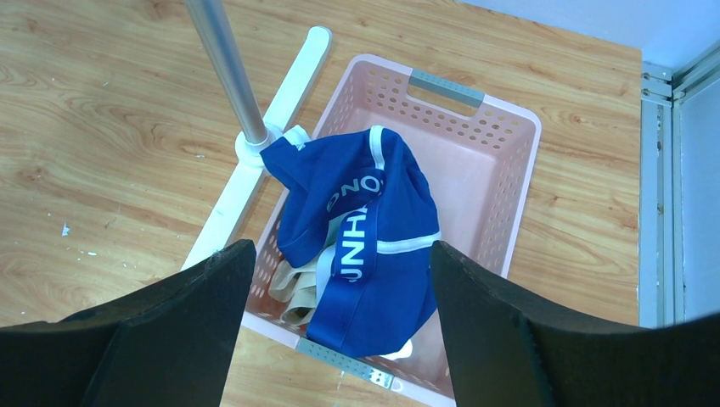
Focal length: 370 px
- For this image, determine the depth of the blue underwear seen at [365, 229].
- ~10.3 in
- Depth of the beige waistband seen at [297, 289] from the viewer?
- ~13.4 in
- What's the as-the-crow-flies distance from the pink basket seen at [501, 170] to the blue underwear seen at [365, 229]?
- ~9.2 in
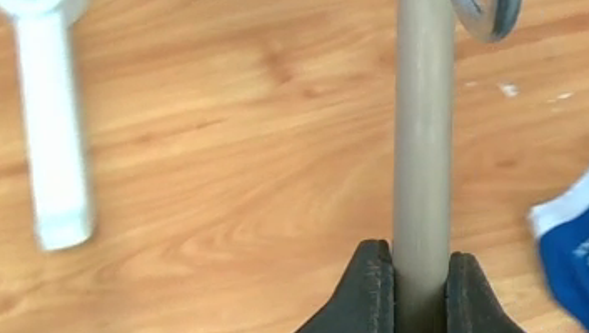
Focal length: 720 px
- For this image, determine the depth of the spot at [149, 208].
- ~19.6 in
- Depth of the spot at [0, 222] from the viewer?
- ~19.7 in
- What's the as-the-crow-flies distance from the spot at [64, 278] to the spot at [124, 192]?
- ~2.6 in
